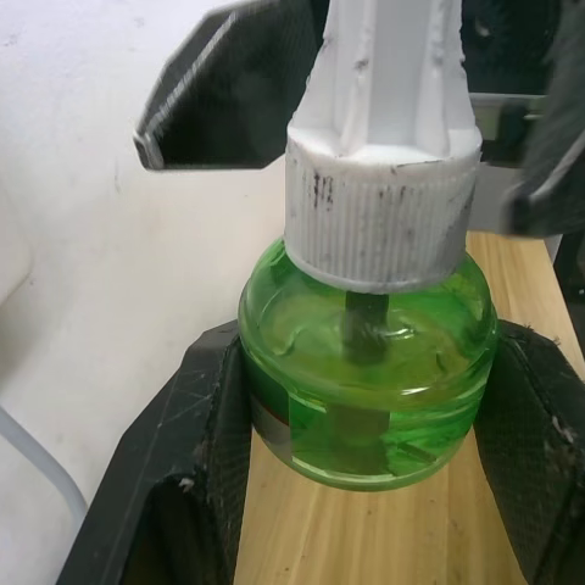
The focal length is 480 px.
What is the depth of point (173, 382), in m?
0.072
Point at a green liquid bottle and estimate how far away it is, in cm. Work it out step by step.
Pixel: (366, 383)
Edges: (246, 359), (486, 378)
Apparent size = √((486 − 246)² + (378 − 359)²) = 241 px
Physical size ≈ 3.7 cm
Depth = focal length × physical size ÷ apparent size = 480 × 3.7 ÷ 241 = 7.4 cm
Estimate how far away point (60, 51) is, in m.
0.217
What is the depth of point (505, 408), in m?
0.075
